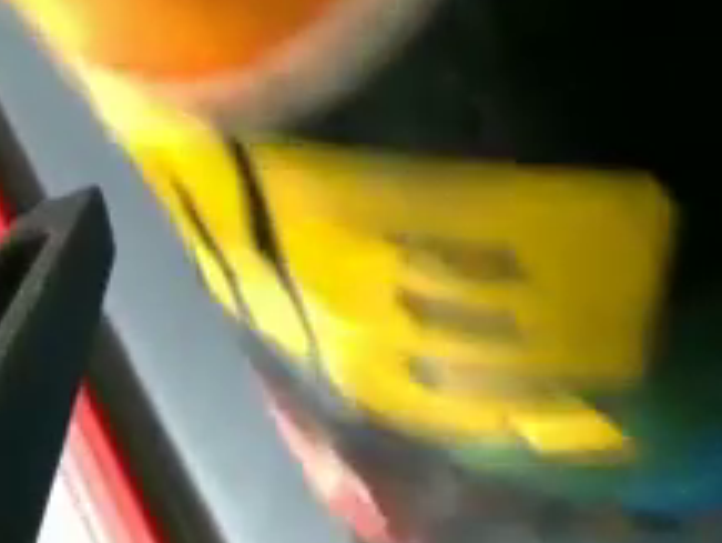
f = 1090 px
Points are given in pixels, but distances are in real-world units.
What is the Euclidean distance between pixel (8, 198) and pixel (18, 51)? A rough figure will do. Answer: I'd say 37 millimetres.
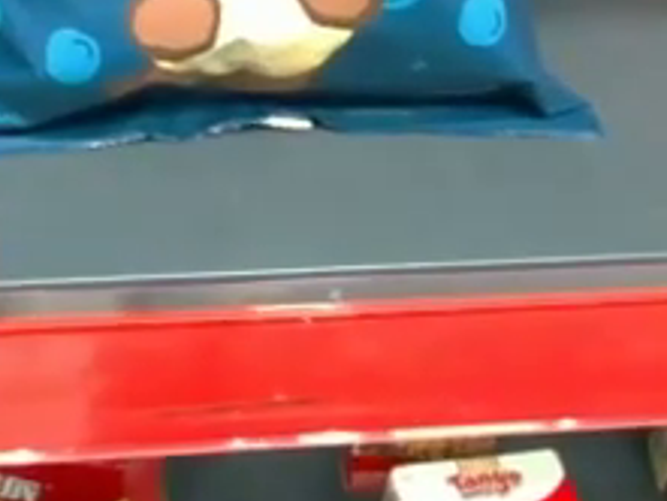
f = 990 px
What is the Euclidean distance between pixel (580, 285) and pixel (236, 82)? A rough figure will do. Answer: I'd say 109 millimetres.
